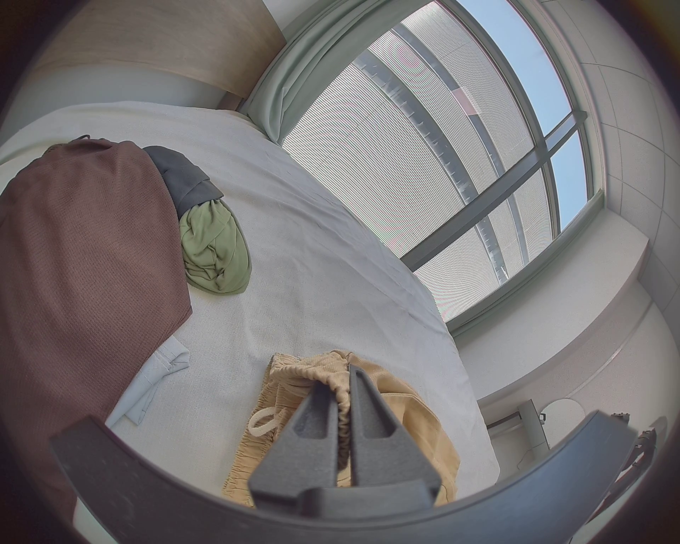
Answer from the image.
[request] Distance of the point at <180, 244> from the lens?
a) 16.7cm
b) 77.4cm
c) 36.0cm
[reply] a
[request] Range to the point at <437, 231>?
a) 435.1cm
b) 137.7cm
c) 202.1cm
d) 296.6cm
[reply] b
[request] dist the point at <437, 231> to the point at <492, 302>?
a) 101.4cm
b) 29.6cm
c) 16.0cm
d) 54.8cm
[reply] a
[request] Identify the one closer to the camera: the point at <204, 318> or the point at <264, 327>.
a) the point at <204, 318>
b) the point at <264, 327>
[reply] a
